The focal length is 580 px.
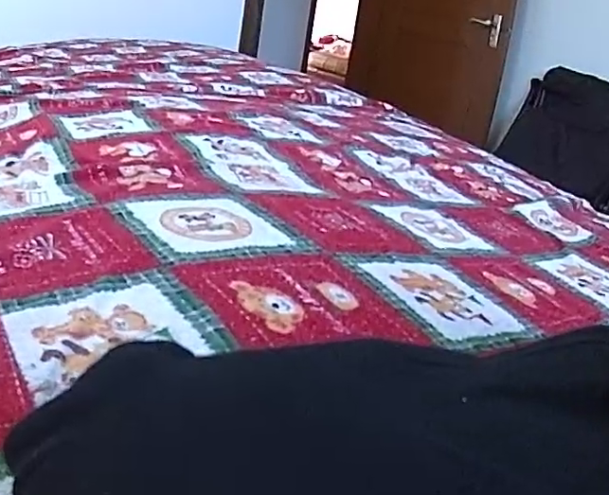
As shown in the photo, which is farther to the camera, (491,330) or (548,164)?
(548,164)

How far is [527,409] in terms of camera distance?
6.40 inches

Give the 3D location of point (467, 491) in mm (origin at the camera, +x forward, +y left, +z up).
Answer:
(128, -42, -55)

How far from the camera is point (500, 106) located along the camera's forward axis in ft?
8.33

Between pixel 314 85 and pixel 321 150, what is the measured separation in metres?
0.51

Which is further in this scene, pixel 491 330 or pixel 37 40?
pixel 37 40

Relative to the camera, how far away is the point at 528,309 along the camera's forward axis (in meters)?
0.35

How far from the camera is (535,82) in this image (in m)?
2.35

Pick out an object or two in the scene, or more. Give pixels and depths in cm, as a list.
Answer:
- black bag (575,135): 212.5 cm

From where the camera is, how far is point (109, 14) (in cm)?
217.3

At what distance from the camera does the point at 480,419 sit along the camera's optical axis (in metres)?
0.15

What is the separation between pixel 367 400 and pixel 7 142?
42.8 centimetres

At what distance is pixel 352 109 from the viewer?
92.6cm

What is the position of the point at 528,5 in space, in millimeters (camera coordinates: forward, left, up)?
(2346, -1052, 1139)

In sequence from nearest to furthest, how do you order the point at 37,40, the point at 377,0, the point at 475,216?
the point at 475,216
the point at 37,40
the point at 377,0

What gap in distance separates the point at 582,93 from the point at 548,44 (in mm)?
294

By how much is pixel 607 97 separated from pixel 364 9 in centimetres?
143.6

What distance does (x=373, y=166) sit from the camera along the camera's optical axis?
0.59 metres
